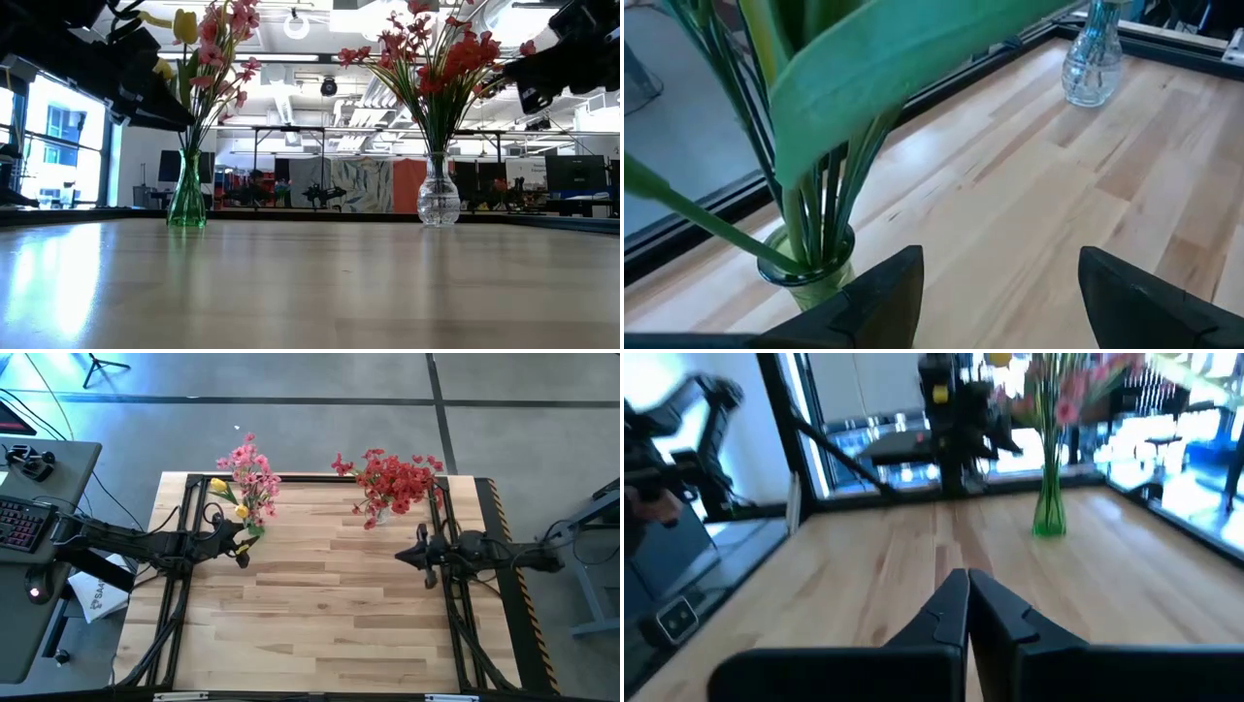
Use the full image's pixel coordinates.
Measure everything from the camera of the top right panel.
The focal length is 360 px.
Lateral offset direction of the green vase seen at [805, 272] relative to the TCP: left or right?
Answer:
With respect to the fingers, the green vase seen at [805, 272] is located on the left.
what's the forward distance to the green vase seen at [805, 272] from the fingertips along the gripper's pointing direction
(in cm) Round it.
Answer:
The green vase seen at [805, 272] lies ahead of the gripper tips, along the gripper axis, by 2 cm.
